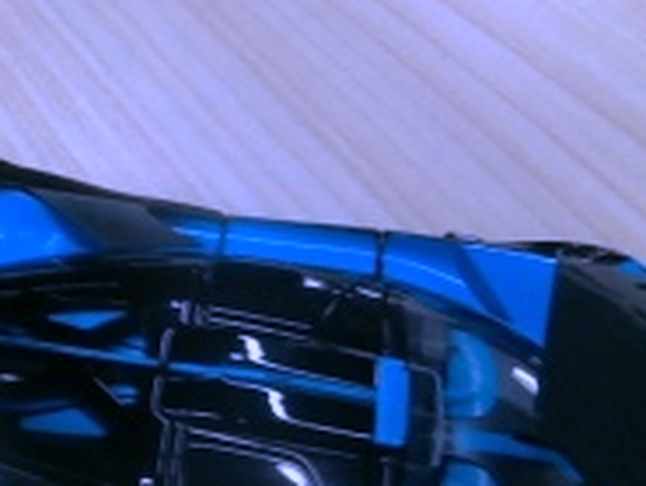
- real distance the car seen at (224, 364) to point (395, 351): 0.9 inches
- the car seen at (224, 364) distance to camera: 3.8 inches
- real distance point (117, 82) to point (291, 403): 3.7 inches
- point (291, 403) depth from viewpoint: 3.8 inches
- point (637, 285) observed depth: 3.5 inches
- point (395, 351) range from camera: 4.1 inches
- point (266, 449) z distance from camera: 3.7 inches
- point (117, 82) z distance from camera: 6.4 inches
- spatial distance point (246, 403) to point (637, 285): 1.8 inches
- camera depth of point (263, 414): 3.7 inches
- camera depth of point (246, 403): 3.8 inches
